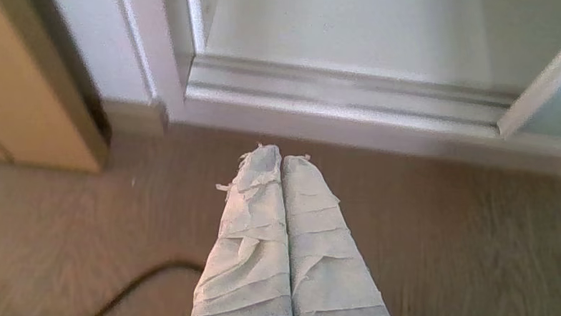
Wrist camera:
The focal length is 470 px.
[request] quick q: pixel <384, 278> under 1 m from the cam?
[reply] Yes.
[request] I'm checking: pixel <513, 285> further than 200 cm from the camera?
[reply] No.
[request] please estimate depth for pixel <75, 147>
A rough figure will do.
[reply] Depth: 68 cm.
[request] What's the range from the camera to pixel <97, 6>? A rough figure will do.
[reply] The depth is 58 cm.
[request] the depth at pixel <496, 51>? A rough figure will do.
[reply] Somewhere near 88 cm.
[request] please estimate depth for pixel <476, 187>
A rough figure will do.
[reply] Roughly 84 cm.
